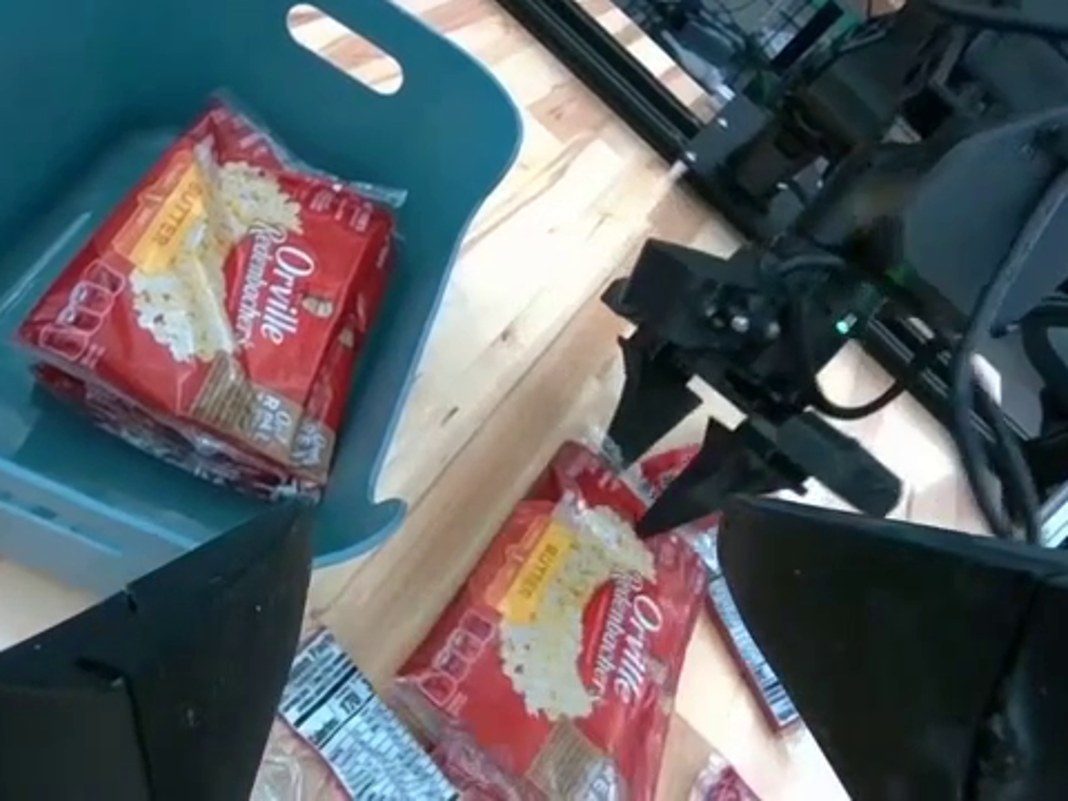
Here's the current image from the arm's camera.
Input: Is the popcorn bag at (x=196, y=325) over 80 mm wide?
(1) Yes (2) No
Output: 1
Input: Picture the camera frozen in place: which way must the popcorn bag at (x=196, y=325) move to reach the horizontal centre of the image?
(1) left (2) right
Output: 2
